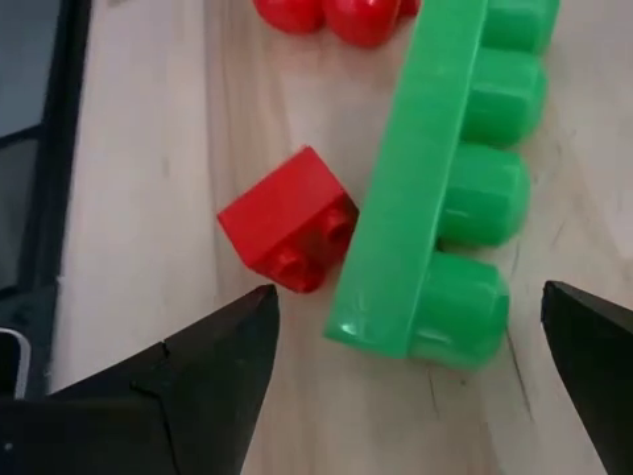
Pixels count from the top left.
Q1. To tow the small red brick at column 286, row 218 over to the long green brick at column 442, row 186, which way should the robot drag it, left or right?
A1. right

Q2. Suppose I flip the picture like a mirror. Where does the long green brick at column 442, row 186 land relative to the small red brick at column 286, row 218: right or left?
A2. left

